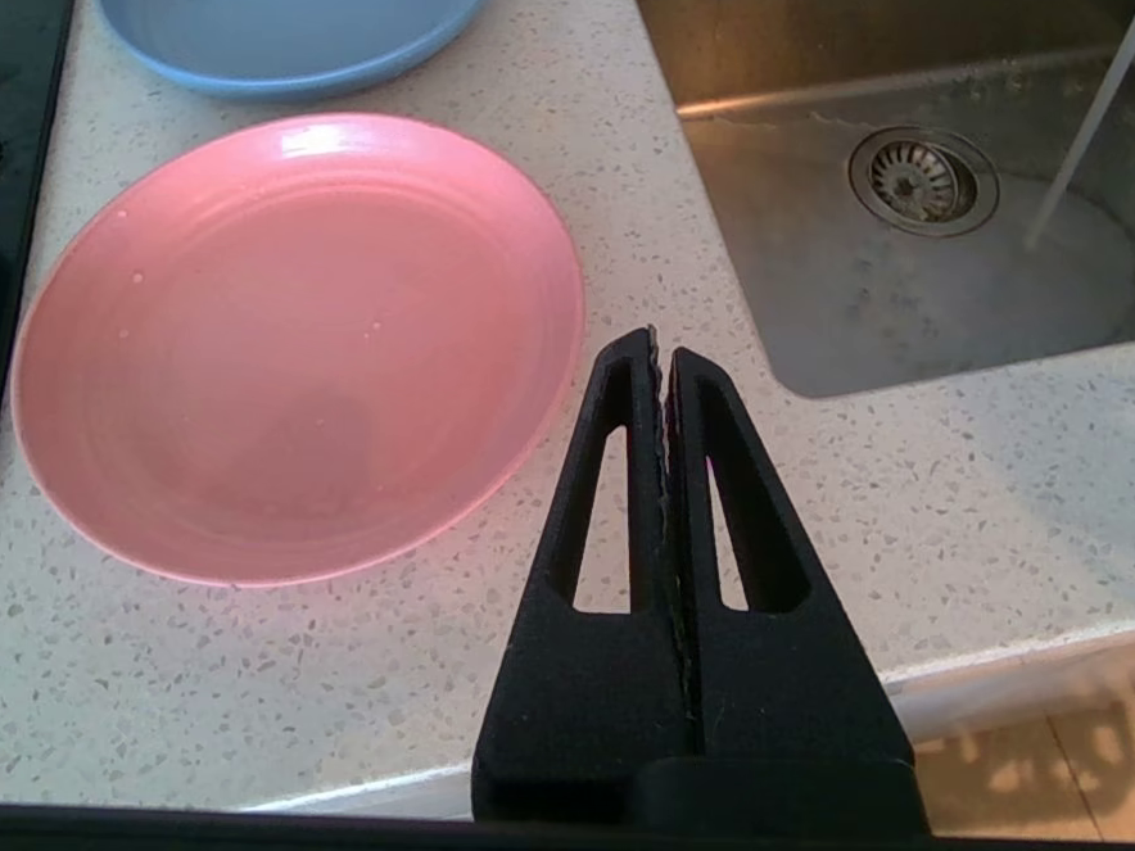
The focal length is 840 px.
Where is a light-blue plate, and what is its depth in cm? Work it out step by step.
Location: (265, 12)
Opposite edges: (103, 13), (475, 13)
Apparent size = 475 - 103 = 372 px
Physical size ≈ 17.3 cm
Depth = focal length * physical size / apparent size = 840 * 17.3 / 372 = 39.1 cm
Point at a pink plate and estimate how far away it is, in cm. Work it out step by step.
Location: (298, 354)
Opposite edges: (37, 481), (560, 220)
Apparent size = sqrt((560 - 37)^2 + (481 - 220)^2) = 585 px
Physical size ≈ 19.7 cm
Depth = focal length * physical size / apparent size = 840 * 19.7 / 585 = 28.3 cm
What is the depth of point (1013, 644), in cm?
26.9
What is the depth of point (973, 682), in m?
0.28
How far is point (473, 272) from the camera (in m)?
0.33
